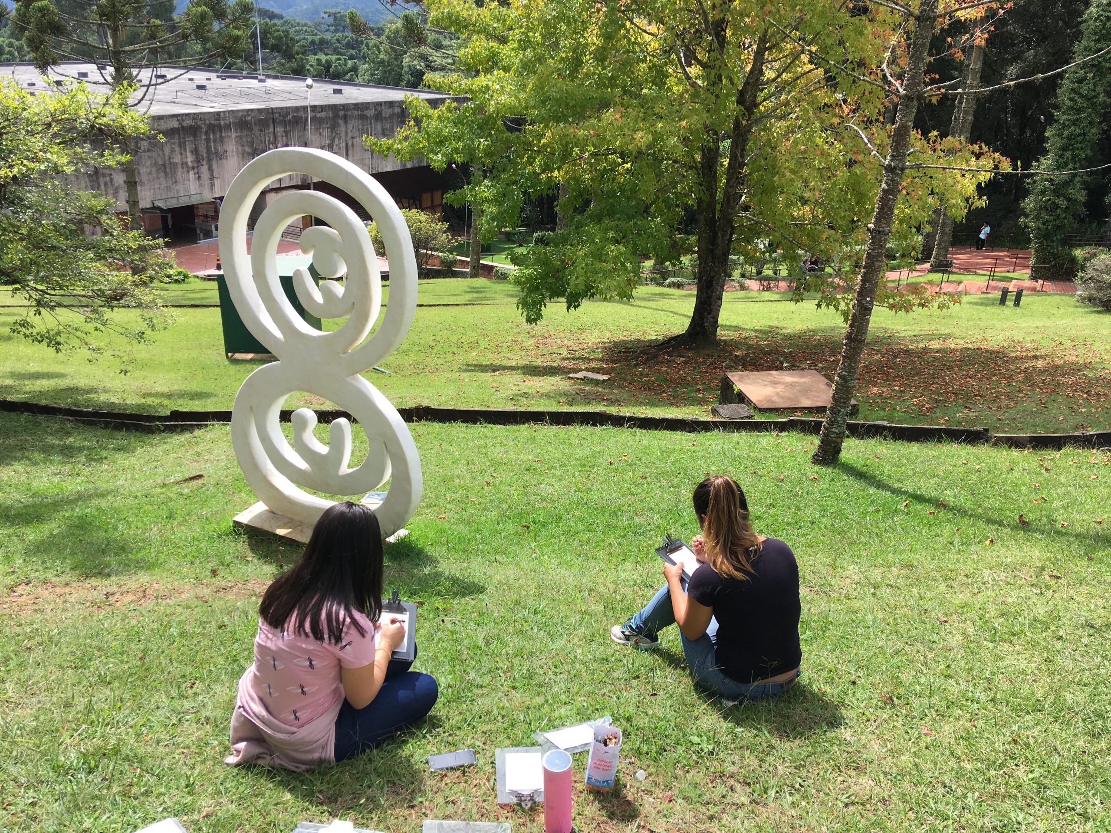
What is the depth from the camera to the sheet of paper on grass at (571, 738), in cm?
386.5
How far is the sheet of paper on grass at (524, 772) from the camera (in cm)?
361.7
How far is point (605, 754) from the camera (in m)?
3.514
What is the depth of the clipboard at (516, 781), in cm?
351.0
